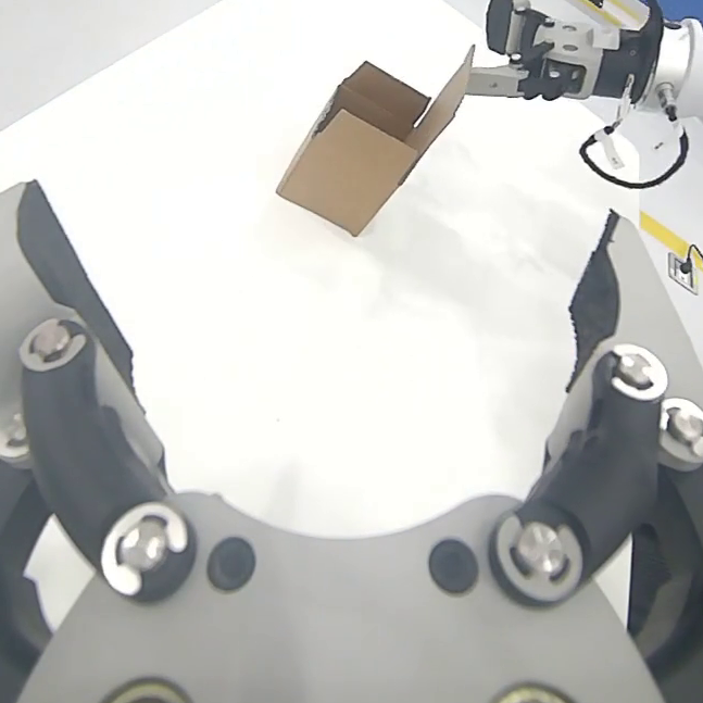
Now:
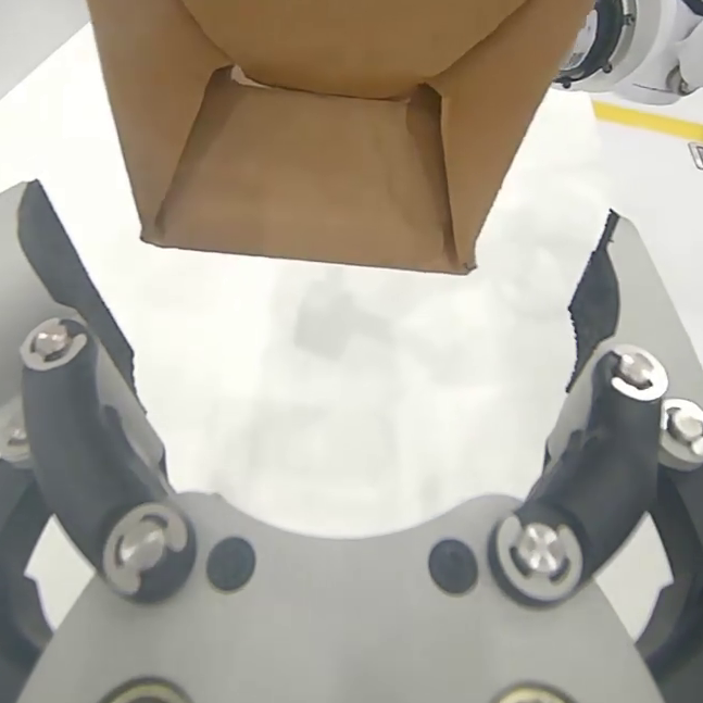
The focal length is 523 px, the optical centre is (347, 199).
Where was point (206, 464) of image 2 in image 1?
[351, 325]
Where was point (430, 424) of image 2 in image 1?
[492, 358]
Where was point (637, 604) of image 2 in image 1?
hidden
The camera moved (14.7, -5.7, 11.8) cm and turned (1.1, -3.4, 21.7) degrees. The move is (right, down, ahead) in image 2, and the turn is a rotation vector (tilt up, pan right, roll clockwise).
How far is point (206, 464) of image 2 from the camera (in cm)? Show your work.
In image 1: (351, 325)
Lens distortion: small
Without the rotation = (351, 325) rotated by (-1.1, 3.4, -21.7) degrees = (430, 320)
Parallax in x = 430 − 206 = 224 px
Pixels from centre = 430 − 347 = 83 px
Depth = (focal length × move right − pixels from centre × move ahead) / parallax = (523 × 14.7 − 83 × 11.8) / 224 = (7688.1 − 979.4) / 224 = 6708.7 / 224 = 29.9 cm
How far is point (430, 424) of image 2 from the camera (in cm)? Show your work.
In image 1: (492, 358)
Lens distortion: small
Without the rotation = (492, 358) rotated by (-1.1, 3.4, -21.7) degrees = (578, 300)
Parallax in x = 578 − 430 = 148 px
Pixels from centre = 578 − 347 = 231 px
Depth = (focal length × move right − pixels from centre × move ahead) / parallax = (523 × 14.7 − 231 × 11.8) / 148 = (7688.1 − 2725.8) / 148 = 4962.3 / 148 = 33.5 cm
